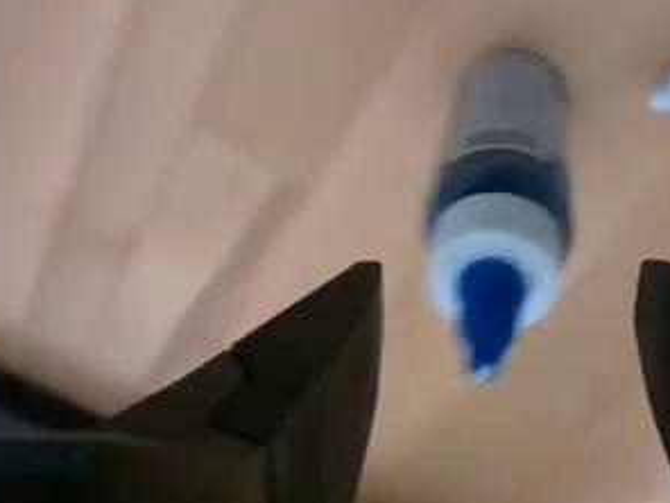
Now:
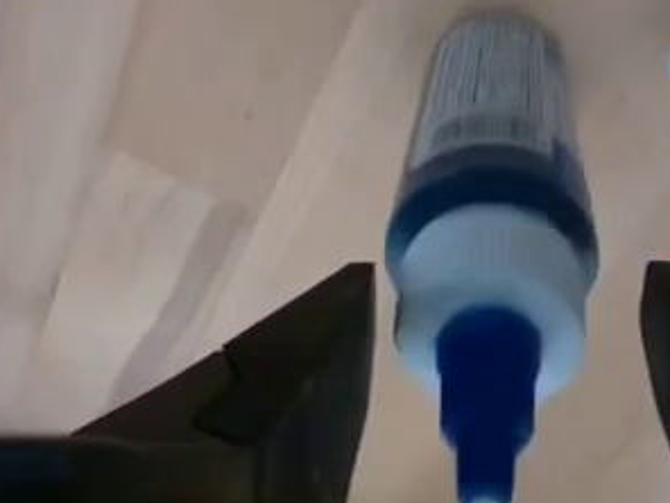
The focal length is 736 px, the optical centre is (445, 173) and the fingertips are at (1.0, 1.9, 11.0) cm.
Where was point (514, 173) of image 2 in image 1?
[522, 172]
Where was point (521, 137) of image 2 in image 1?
[527, 147]
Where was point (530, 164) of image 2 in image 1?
[533, 167]
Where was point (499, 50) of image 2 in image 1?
[515, 80]
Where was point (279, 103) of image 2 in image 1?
[336, 105]
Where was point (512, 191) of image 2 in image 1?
[518, 184]
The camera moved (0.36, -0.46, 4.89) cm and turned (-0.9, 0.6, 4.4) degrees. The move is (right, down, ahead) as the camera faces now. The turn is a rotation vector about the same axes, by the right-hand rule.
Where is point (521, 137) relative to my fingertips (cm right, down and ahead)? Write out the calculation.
In image 1: (527, 147)
Lens distortion: small
Without the rotation = (527, 147) rotated by (0.9, -0.6, -4.4) degrees = (517, 130)
Shift in y = 130 - 137 = -7 px, too small to triangulate
Estimated depth: about 11.8 cm
Right of the camera = (x - centre x) * depth / focal length = (521 - 445) * 11.8 / 736 = 1.2 cm
Down from the camera = (y - centre y) * depth / focal length = (137 - 173) * 11.8 / 736 = -0.6 cm
From the fingertips = (right, down, depth) - fingertips = (1.2, -0.6, 11.8) - (1.0, 1.9, 11.0) = (0.2, -2.5, 0.8) cm
Would closing now pinch that exact spot? no
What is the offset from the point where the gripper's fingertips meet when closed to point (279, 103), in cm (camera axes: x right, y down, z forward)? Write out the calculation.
In image 1: (336, 105)
Lens distortion: small
Without the rotation = (336, 105) rotated by (0.9, -0.6, -4.4) degrees = (323, 102)
Shift in x = 323 - 279 = 44 px
Pixels from centre = 323 - 445 = -122 px
Depth = (focal length * move right - pixels from centre * move ahead) / shift = (736 * 0.36 - (-122) * 4.89) / 44 = (264.96 - (-596.58)) / 44 = 861.54 / 44 = 19.6 cm
Right of the camera = (x - centre x) * depth / focal length = (279 - 445) * 19.6 / 736 = -4.4 cm
Down from the camera = (y - centre y) * depth / focal length = (103 - 173) * 19.6 / 736 = -1.9 cm
From the fingertips = (right, down, depth) - fingertips = (-4.4, -1.9, 19.6) - (1.0, 1.9, 11.0) = (-5.4, -3.8, 8.6) cm
Would closing now pinch that exact spot? no
